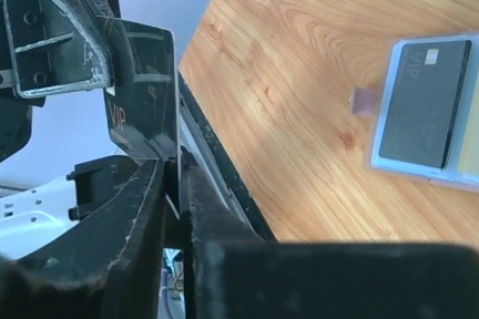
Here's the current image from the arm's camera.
Which way should the black credit card @ x=434, y=61 be pushed to move it toward the nearest side edge of the photo, left or right? Right
Counting pixel columns from the left edge, does the black credit card @ x=434, y=61 come before the middle column? No
